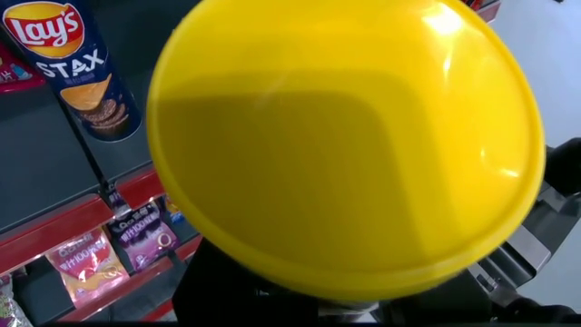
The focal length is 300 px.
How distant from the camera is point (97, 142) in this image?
360 mm

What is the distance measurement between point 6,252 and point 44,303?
0.434 meters

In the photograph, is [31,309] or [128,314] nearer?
[31,309]

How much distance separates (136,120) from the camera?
0.366 meters

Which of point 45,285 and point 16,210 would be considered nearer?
point 16,210

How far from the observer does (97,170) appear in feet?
1.137

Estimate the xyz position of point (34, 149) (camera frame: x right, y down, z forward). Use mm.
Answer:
(-305, -20, 347)

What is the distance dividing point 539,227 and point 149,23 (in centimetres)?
73.7

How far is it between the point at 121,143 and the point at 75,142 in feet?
0.176

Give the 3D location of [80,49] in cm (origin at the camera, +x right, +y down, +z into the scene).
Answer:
(-18.1, -9.9, 25.1)

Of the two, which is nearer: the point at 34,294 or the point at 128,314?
the point at 34,294

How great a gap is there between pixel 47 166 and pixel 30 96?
0.358ft

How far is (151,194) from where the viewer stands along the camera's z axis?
0.372 m

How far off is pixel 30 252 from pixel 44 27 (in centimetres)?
24.3

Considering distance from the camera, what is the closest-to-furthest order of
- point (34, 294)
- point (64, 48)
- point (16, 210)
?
point (64, 48), point (16, 210), point (34, 294)

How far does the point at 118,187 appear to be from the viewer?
1.119 feet

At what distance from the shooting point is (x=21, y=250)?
314 mm

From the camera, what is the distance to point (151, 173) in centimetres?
35.7

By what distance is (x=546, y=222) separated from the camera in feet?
1.736

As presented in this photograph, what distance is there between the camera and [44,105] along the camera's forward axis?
0.373m

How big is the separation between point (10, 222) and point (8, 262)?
4.4 cm

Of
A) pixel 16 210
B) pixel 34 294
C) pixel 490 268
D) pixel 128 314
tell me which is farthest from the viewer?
pixel 128 314

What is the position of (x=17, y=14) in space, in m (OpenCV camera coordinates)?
(-0.196, -0.107, 0.210)
